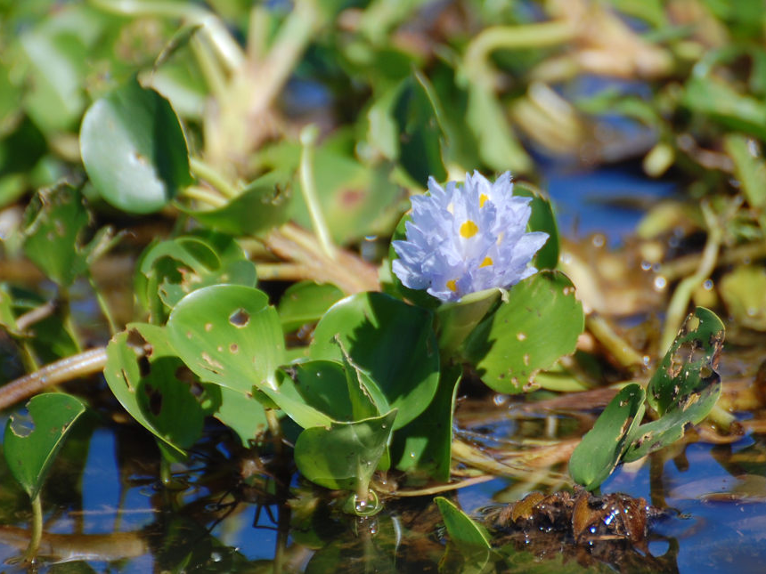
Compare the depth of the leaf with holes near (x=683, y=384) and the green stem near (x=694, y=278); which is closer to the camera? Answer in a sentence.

The leaf with holes sits closer.

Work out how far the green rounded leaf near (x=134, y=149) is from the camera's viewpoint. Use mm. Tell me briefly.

Around 745 mm.

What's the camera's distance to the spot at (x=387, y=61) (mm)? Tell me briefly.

Roughly 1035 mm from the viewpoint.

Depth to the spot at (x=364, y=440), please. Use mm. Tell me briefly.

605 mm.

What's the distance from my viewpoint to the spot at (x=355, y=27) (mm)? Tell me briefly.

About 1084 mm from the camera.

